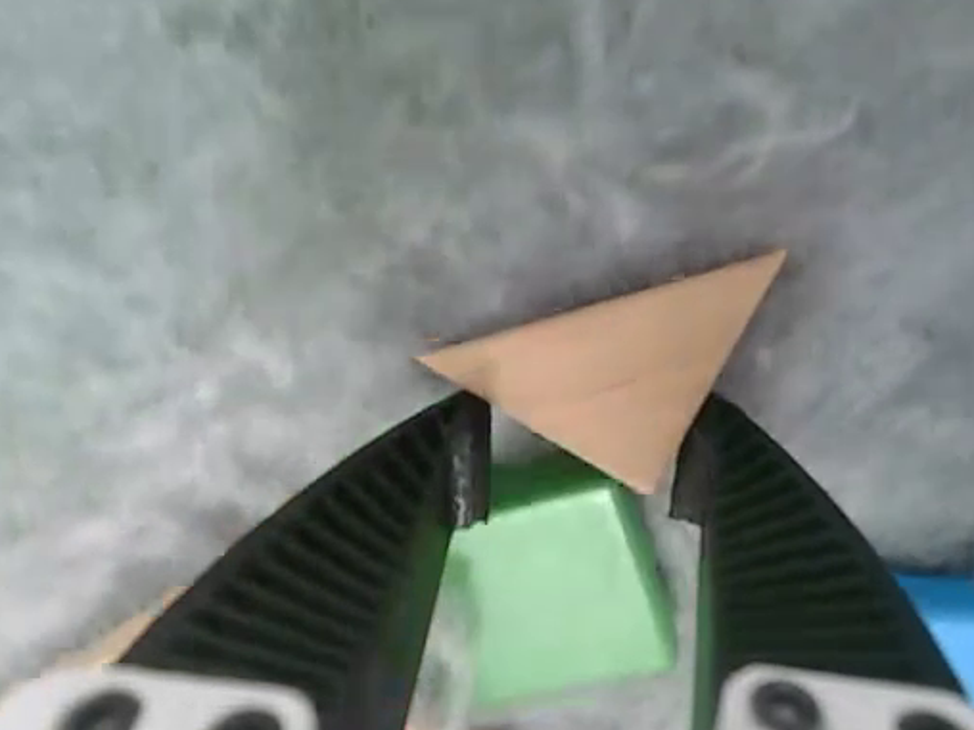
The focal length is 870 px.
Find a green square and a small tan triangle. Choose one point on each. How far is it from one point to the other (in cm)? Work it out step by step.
Green square: pixel (558, 585), depth ≈ 12.9 cm
Small tan triangle: pixel (618, 357), depth ≈ 11.0 cm
Difference across the image ≈ 3.6 cm
Depth difference = 12.9 - 11.0 = 1.9 cm
Distance = √(difference across the image² + depth difference²) = √(3.6² + 1.9²) = 4.1 cm
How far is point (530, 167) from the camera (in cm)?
10.7
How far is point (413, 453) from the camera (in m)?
0.107
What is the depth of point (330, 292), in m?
0.117
